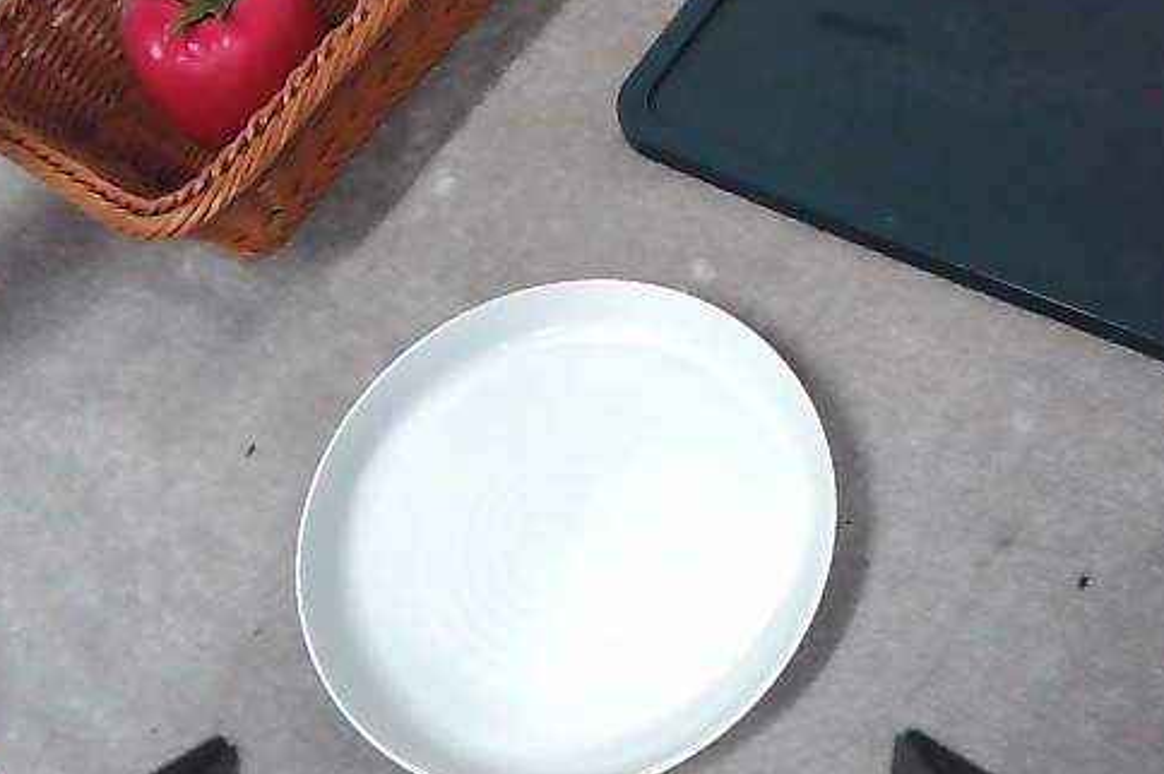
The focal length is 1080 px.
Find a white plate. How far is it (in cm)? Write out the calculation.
Pixel: (568, 539)
Endpoints: (295, 609), (832, 475)
Span in the image = sqrt((832 - 295)**2 + (609 - 475)**2) = 553 px
Real span ~ 18.5 cm
Depth = focal length * real span / span in the image = 1080 * 18.5 / 553 = 36.1 cm
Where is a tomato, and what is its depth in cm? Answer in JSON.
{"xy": [215, 34], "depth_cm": 44.7}
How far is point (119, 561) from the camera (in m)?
0.428
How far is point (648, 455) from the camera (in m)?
0.375
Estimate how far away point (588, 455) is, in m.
0.382
